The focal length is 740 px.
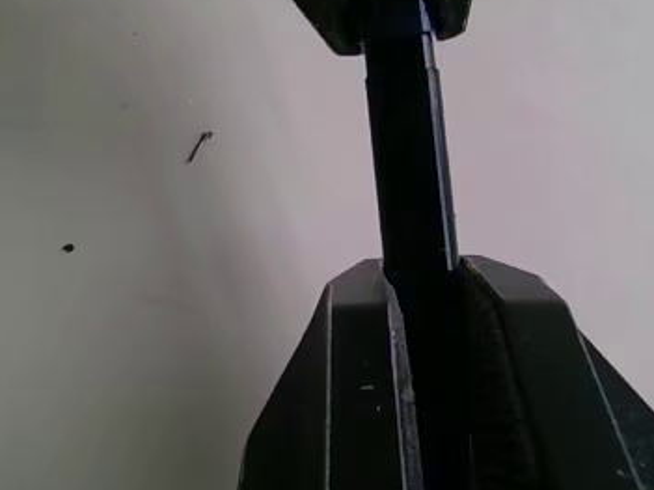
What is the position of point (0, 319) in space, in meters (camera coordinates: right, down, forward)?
(-0.053, 0.012, 0.119)

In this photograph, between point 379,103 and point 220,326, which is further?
point 220,326

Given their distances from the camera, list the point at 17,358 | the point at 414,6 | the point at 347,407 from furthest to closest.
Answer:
1. the point at 17,358
2. the point at 414,6
3. the point at 347,407

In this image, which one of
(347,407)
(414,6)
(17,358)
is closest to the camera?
(347,407)

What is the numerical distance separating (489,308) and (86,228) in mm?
75

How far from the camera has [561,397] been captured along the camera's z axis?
0.065 m

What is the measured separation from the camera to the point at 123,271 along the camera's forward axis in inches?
4.89

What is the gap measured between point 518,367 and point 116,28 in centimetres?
9.8

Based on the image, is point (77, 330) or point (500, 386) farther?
point (77, 330)

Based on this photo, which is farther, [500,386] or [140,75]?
[140,75]

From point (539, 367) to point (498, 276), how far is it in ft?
0.070

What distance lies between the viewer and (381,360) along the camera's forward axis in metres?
0.071

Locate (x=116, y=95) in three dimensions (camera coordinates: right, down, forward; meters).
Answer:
(-0.037, -0.026, 0.130)

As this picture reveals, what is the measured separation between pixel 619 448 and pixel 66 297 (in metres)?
0.091

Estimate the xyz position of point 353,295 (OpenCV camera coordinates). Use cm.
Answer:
(0.3, 0.6, 8.8)

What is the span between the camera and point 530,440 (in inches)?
2.47

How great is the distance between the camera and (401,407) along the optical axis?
0.214ft

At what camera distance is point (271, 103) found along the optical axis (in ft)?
0.436

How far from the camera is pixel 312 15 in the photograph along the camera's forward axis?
8.8 cm

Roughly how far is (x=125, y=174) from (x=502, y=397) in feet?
0.270

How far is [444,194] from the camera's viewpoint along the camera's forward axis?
0.092 m

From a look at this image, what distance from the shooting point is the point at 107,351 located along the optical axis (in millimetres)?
120

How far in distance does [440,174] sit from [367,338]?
0.027m
